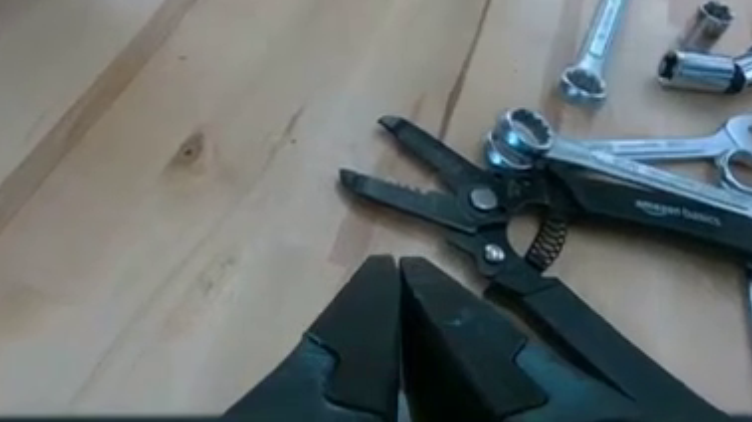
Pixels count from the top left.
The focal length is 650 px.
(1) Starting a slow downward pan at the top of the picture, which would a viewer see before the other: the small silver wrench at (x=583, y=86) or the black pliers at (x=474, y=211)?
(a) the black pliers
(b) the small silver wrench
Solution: b
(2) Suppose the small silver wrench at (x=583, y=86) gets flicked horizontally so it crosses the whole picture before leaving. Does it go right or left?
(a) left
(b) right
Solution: a
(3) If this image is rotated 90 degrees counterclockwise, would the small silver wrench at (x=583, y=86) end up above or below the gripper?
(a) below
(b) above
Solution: b
